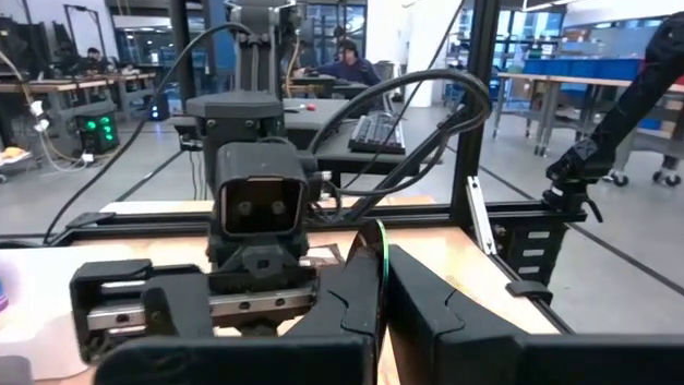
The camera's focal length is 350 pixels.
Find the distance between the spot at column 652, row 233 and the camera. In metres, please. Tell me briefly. Approximately 2.53 metres.
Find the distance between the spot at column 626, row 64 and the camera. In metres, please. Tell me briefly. Approximately 3.28 metres.
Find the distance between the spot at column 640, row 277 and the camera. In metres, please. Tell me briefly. Approximately 2.00 metres.
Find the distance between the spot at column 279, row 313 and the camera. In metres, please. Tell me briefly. Approximately 0.21 metres.
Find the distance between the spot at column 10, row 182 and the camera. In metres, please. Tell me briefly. Approximately 3.33 metres.
